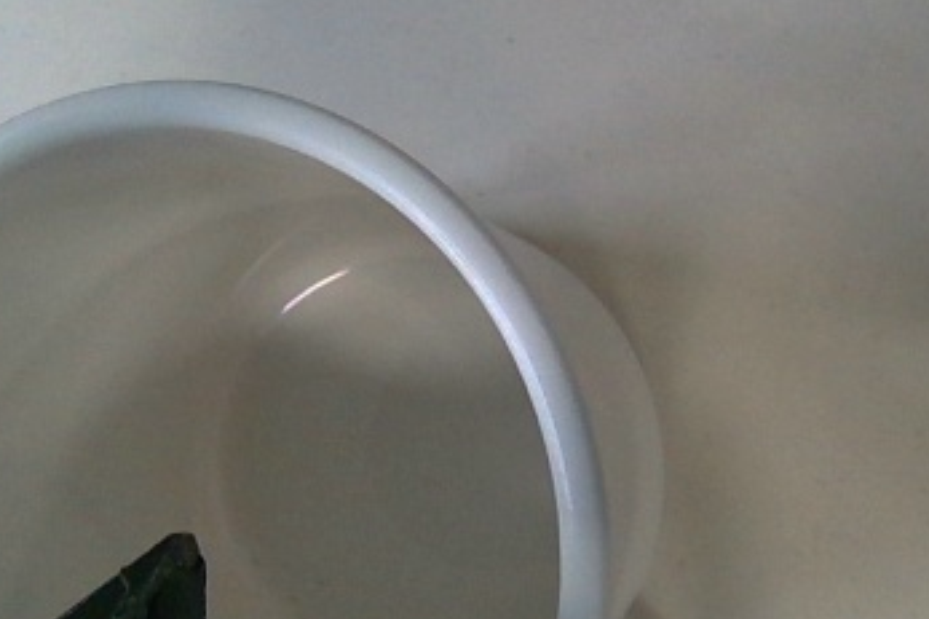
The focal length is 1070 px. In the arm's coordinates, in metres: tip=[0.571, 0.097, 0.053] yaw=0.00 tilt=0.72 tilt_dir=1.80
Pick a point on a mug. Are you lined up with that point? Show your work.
Mug: at (170, 306)
Spot straight below the gripper: (644, 571)
Error right in the image ≈ -0.081 m
Error up in the image ≈ 0.036 m
Image right, in the arm's axes = (cos(yaw), sin(yaw)) = (cos(0.00), sin(0.00)) = (1.000, 0.000)
Image up, in the arm's axes = (-sin(yaw), cos(yaw)) = (0.000, 1.000)
Move = error right × image right + error up × image up = -0.081 × (1.000, 0.000) + 0.036 × (0.000, 1.000) = (-0.081, 0.036) m
Goal = tip + move = (0.571, 0.097) + (-0.081, 0.036) = (0.490, 0.133) m
Distance to move = √((-0.081)² + 0.036²) = 0.089 m
Lined up (within 0.02 m)? 0.089 ≥ 0.02, so no
